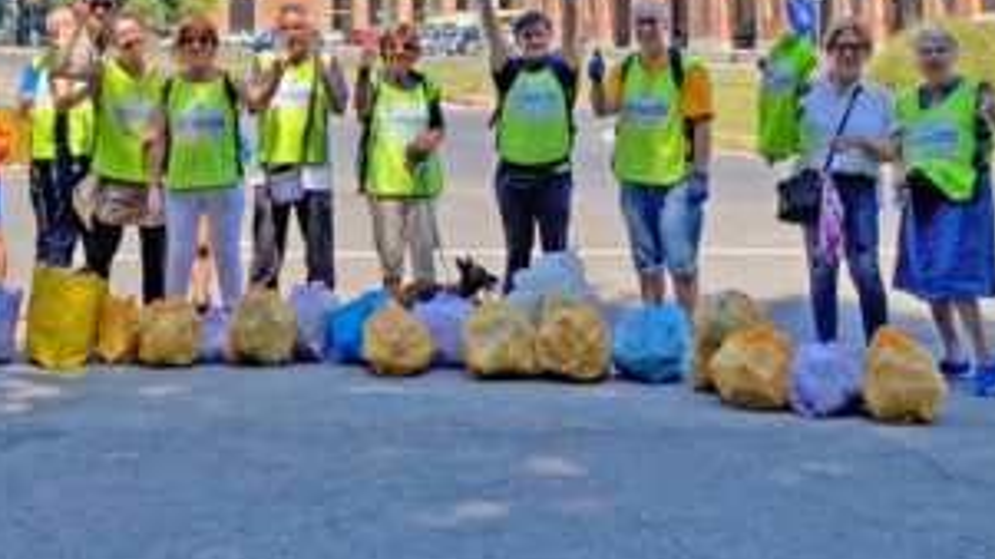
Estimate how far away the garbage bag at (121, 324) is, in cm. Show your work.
Edge pixels: (121, 295), (115, 363)
Physical size ≈ 34.2 cm
Size in the image = √((121 - 115)² + (363 - 295)²) = 68 px
Focal length ≈ 1920 px
Depth = focal length × physical size / size in the image = 1920 × 34.2 / 68 = 965.6 cm
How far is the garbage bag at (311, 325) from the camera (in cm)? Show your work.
Edge pixels: (313, 284), (313, 359)
Physical size ≈ 38.1 cm
Size in the image = 359 - 284 = 75 px
Depth = focal length × physical size / size in the image = 1920 × 38.1 / 75 = 975.4 cm
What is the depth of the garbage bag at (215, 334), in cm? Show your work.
Edge pixels: (214, 306), (213, 362)
Physical size ≈ 27.9 cm
Size in the image = √((214 - 213)² + (362 - 306)²) = 56 px
Depth = focal length × physical size / size in the image = 1920 × 27.9 / 56 = 956.6 cm
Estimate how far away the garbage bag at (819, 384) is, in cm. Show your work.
Edge pixels: (822, 342), (822, 417)
Physical size ≈ 32.0 cm
Size in the image = 417 - 342 = 75 px
Depth = focal length × physical size / size in the image = 1920 × 32.0 / 75 = 819.2 cm
